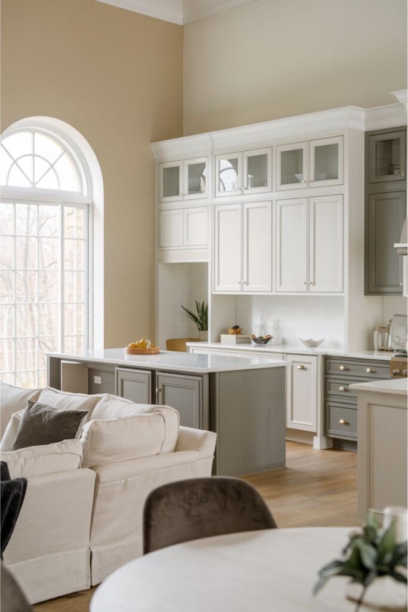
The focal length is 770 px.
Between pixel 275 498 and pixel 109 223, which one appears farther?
pixel 109 223

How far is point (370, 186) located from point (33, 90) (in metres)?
3.44

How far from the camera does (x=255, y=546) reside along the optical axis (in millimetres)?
2027

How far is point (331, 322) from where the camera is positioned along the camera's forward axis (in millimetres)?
7336

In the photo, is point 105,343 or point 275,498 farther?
point 105,343

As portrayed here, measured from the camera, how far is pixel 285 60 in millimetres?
7840

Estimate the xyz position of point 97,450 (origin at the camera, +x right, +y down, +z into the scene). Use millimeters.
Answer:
(-508, 688, 3646)

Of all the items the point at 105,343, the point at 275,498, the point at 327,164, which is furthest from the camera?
the point at 105,343

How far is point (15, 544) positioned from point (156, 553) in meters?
1.49

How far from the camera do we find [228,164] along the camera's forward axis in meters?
7.79

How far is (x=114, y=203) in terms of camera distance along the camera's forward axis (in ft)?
27.1

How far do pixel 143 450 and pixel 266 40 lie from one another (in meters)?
5.57

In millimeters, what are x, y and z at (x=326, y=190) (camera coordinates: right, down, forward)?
(1090, -1029, 6840)

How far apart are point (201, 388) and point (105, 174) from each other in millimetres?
3512

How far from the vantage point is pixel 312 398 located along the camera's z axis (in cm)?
680

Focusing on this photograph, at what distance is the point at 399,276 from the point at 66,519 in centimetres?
401

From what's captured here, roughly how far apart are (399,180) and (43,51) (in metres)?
3.77

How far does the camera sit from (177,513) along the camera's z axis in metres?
2.21

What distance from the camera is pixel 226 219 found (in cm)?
777

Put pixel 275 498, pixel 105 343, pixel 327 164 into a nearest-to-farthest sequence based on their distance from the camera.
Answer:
1. pixel 275 498
2. pixel 327 164
3. pixel 105 343

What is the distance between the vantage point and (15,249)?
25.1 ft

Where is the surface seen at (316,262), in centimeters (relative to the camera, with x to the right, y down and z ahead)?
(102, -39, 695)

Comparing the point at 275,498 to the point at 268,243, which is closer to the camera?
the point at 275,498
